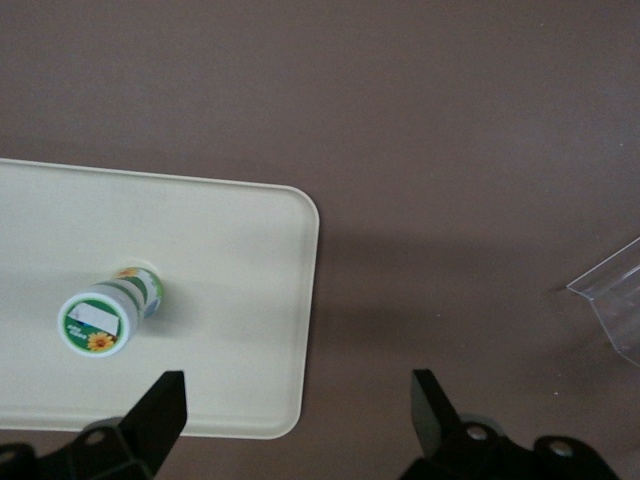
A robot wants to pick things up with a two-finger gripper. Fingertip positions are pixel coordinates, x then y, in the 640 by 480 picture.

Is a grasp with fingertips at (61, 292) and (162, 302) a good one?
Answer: Yes

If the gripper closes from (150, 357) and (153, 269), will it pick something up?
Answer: No

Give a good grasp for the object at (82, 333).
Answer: [[81, 276], [143, 343]]

